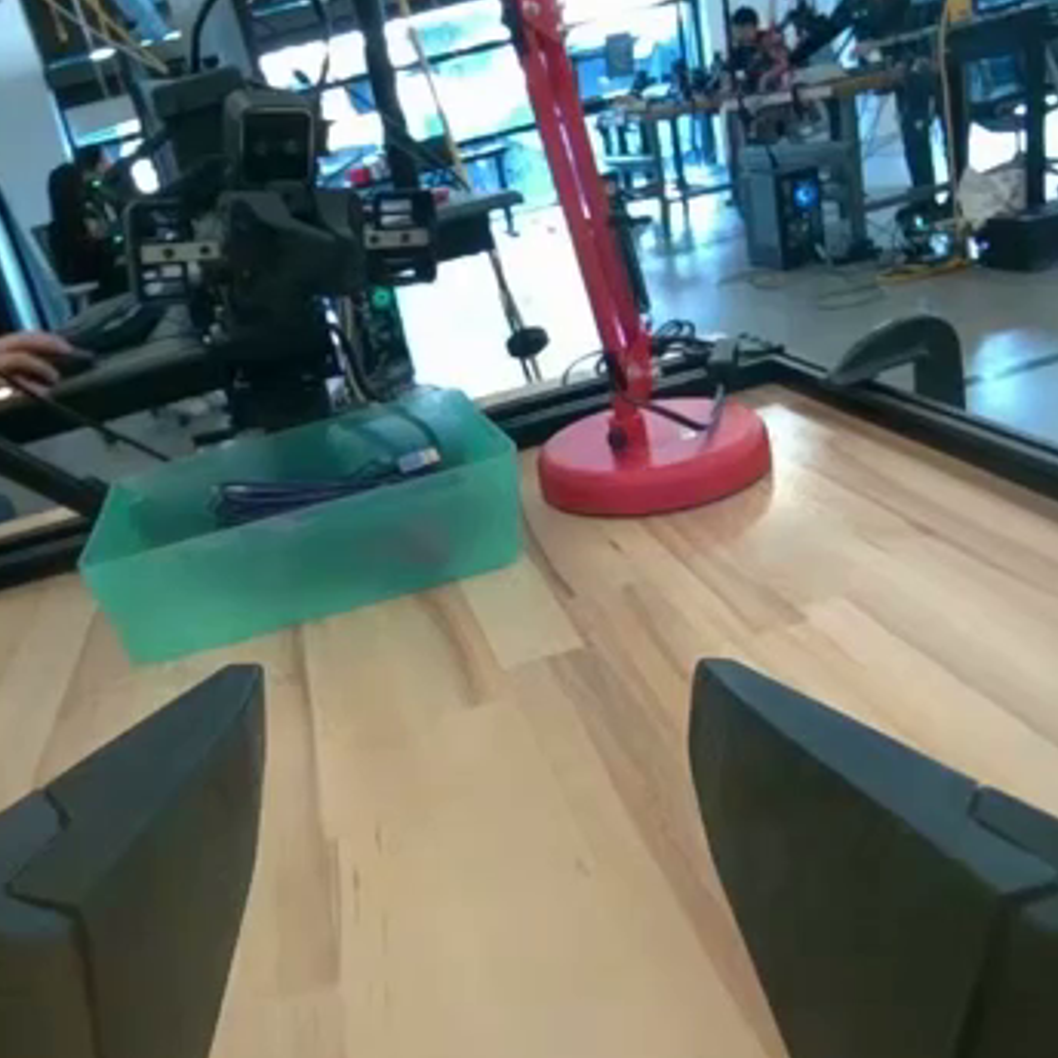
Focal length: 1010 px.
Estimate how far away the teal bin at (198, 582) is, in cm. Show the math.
Physical span ≈ 24.3 cm
Edge pixels: (88, 583), (514, 463)
Apparent span = √((514 - 88)² + (583 - 463)²) = 443 px
Depth = focal length × physical span / apparent span = 1010 × 24.3 / 443 = 55.4 cm
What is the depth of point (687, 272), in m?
5.443
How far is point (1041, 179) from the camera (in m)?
4.163
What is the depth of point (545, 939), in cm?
31.8
